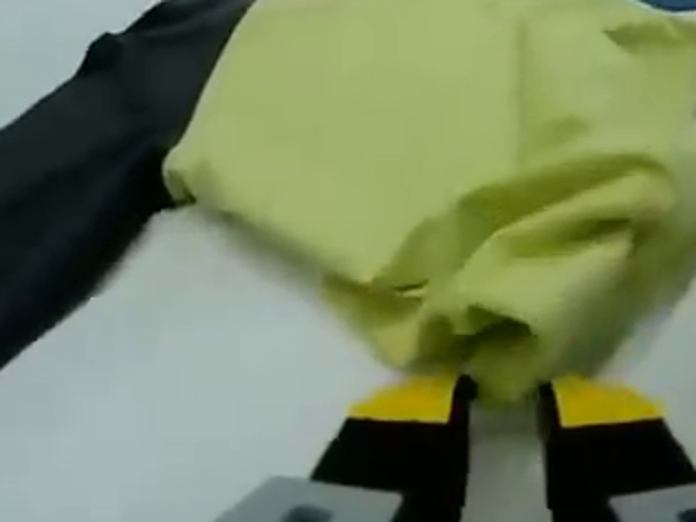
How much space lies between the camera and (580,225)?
13.6cm

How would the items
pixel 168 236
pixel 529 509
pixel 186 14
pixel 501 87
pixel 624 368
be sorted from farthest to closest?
pixel 186 14
pixel 501 87
pixel 168 236
pixel 624 368
pixel 529 509

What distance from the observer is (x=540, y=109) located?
0.628ft

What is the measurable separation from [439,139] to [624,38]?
155 mm

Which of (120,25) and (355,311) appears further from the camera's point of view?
(120,25)

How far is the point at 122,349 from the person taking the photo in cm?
14.6

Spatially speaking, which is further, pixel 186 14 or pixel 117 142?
pixel 186 14

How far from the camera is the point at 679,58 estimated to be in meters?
0.220

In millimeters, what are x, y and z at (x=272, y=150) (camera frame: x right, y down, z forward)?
(-32, -43, 186)

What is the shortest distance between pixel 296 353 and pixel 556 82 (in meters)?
0.171

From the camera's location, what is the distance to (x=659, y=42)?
22.3cm

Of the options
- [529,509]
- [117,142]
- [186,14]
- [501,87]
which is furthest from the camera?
[186,14]

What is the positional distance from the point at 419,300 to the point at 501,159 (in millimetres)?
82

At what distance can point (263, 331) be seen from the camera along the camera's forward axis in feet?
0.499

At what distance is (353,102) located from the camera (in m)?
0.208

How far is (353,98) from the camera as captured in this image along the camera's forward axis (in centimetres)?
20.9

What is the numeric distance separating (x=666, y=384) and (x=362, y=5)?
0.261 m

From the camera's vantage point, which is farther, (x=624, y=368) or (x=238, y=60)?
(x=238, y=60)

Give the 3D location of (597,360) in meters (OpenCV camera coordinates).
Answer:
(0.083, 0.037, 0.142)

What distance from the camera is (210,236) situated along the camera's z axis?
172mm

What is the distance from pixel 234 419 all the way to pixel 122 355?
4.6cm

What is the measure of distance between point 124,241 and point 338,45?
0.151 meters

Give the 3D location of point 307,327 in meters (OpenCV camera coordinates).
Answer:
(-0.014, 0.022, 0.153)
